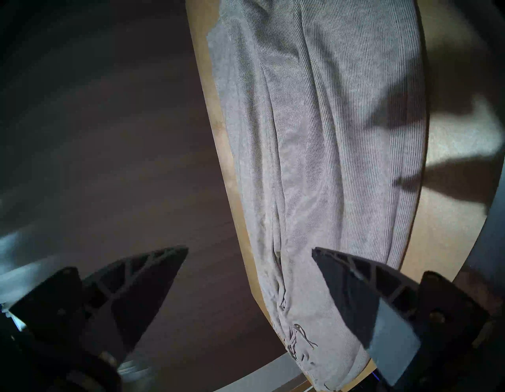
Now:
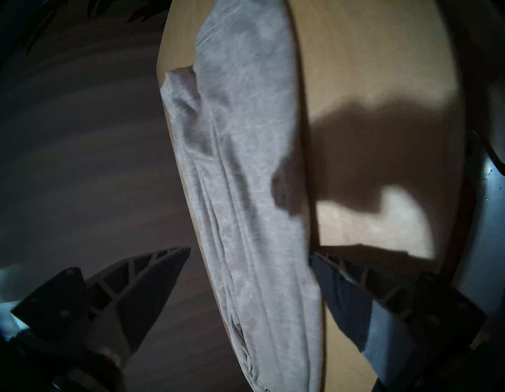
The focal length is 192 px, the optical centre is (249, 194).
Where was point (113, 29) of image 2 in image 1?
out of view
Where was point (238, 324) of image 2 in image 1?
[278, 252]
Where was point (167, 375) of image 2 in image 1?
[184, 324]
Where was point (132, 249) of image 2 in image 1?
[152, 199]
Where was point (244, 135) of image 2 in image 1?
[340, 22]
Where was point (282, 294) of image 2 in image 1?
[372, 179]
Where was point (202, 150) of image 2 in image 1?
[276, 48]
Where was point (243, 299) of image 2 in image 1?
[298, 215]
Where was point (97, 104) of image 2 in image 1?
[111, 50]
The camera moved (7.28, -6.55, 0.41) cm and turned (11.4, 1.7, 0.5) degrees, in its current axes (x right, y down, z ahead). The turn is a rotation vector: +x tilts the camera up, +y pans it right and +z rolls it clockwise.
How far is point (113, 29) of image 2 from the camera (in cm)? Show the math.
Same point in image 1: out of view, so can't triangulate
Depth: about 71.1 cm
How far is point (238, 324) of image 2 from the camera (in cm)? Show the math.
Same point in image 1: (278, 252)
Lens distortion: too large to triangulate
Depth: about 36.5 cm
